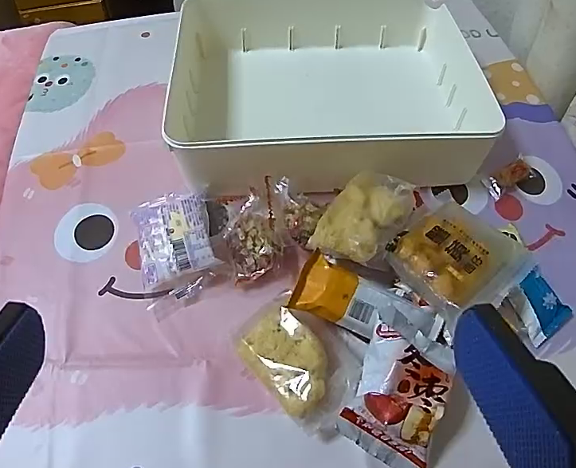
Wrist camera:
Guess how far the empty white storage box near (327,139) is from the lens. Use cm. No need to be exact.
About 41 cm
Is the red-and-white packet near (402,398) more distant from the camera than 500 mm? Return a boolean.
False
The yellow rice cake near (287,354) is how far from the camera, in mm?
About 373 mm
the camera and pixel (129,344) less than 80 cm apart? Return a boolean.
True
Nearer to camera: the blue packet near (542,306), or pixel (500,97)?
The blue packet near (542,306)
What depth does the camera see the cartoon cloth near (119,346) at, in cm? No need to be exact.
About 40 cm
